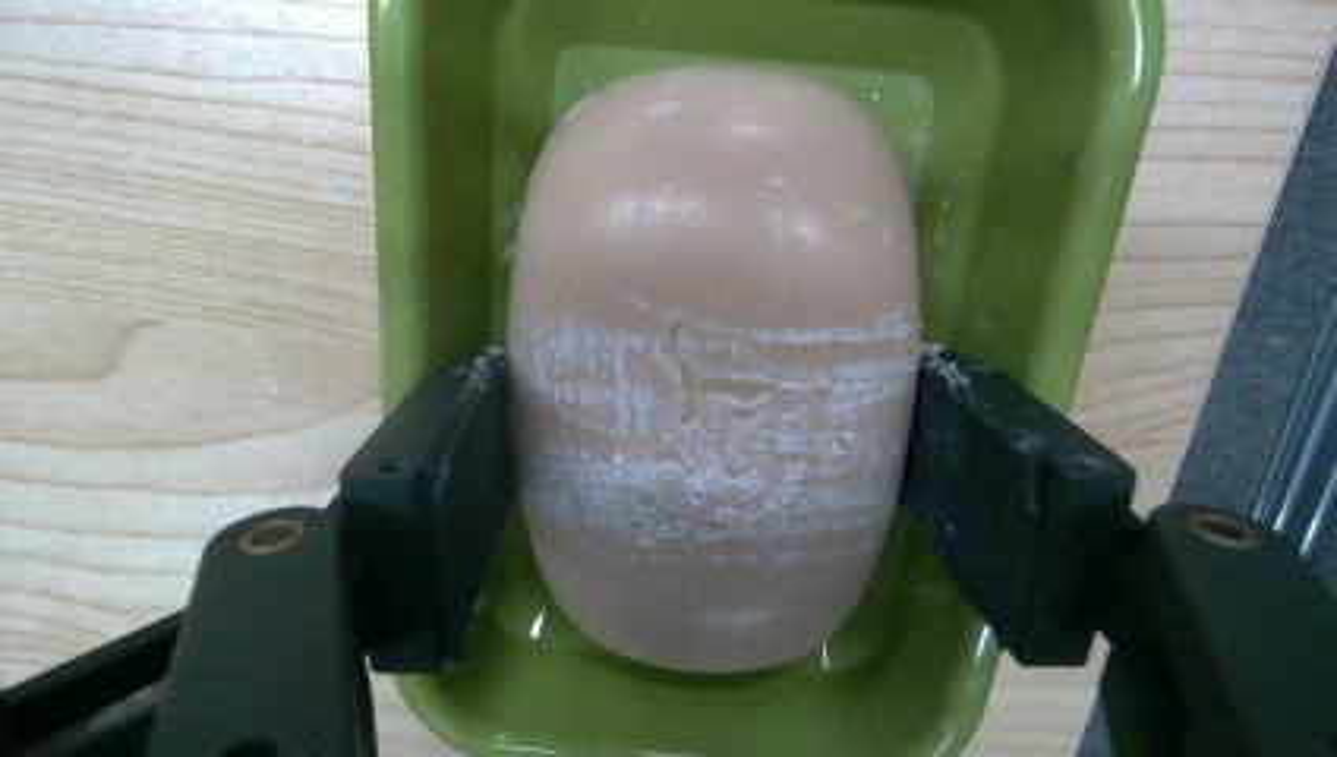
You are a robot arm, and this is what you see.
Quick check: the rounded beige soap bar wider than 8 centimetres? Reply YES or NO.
NO.
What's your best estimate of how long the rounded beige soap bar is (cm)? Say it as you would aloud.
Seven centimetres.
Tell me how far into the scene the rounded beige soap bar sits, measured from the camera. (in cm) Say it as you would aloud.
Seven centimetres.
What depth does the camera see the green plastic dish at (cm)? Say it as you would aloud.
Nine centimetres.
